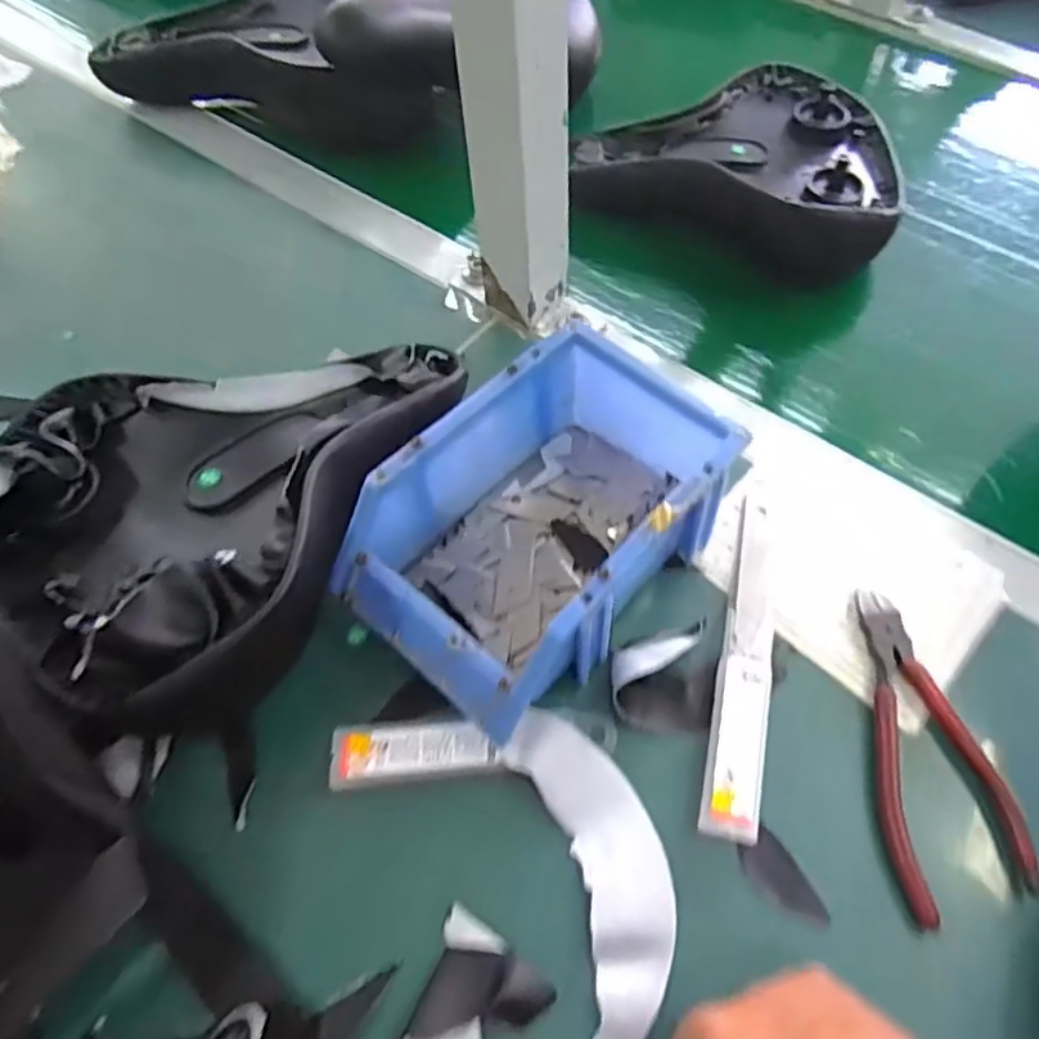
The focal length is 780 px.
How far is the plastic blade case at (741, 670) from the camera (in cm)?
38.6
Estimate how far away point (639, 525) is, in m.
0.345
